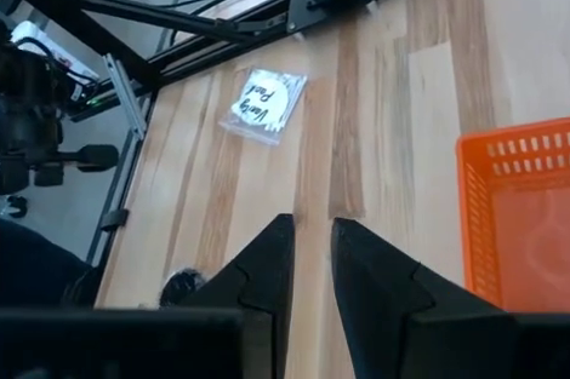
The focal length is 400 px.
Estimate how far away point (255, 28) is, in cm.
58.3
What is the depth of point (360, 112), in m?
0.43
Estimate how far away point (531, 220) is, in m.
0.29
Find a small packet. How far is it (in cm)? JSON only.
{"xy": [257, 116], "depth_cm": 50.5}
